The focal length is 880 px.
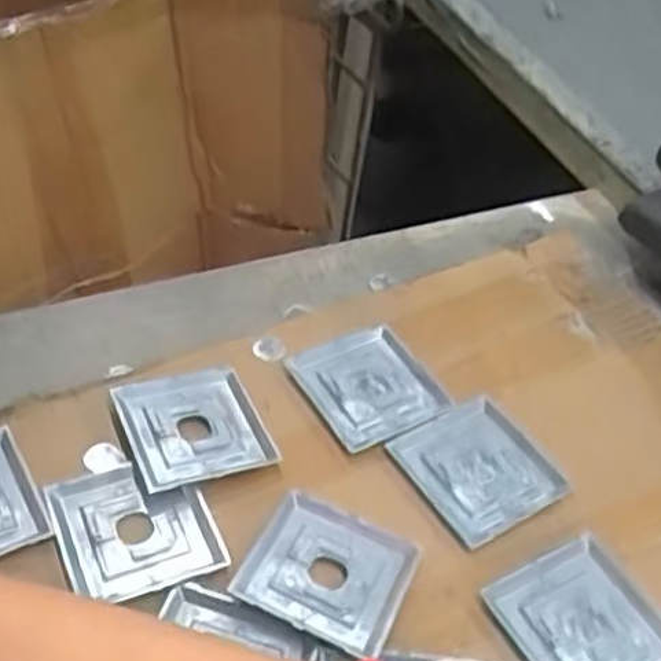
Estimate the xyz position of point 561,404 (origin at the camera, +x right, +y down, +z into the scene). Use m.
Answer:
(0.161, 0.052, 0.633)

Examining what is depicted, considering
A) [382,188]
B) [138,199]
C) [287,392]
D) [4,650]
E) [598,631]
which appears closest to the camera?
[4,650]

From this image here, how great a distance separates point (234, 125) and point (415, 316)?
0.265 meters

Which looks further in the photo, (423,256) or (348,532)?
(423,256)

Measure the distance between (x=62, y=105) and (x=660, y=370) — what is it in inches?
20.01

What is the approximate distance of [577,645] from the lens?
0.511 metres

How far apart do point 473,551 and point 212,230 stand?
0.452m

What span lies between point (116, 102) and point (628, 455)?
1.601 ft

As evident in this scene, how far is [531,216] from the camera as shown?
0.776 meters

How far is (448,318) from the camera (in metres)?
0.683

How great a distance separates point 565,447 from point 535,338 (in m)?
0.099

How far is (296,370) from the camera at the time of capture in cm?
62.4

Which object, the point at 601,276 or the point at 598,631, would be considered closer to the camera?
the point at 598,631

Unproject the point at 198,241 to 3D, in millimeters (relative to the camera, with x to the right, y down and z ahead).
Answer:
(-131, -89, 873)

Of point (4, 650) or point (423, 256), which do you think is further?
point (423, 256)

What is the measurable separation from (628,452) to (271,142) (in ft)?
1.374

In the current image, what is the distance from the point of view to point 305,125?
0.802 m

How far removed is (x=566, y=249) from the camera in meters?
0.753

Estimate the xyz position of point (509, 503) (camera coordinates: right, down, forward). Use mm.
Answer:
(114, 111, 573)

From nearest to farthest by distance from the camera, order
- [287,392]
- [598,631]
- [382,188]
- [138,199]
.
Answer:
[598,631] → [287,392] → [138,199] → [382,188]

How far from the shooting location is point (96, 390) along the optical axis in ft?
1.964

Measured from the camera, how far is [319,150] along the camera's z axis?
81.9 centimetres

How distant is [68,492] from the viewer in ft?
1.740
